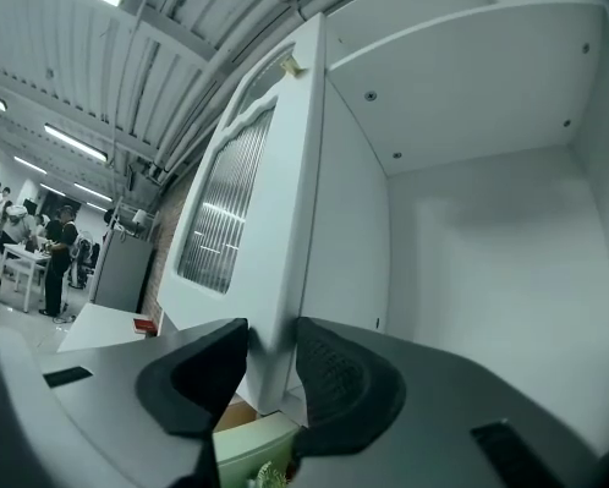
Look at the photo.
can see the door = YES.
